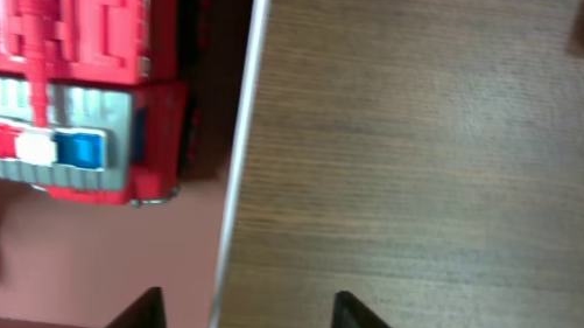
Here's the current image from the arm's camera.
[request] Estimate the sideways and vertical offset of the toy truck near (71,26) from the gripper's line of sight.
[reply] left 4.3 centimetres, then up 6.5 centimetres
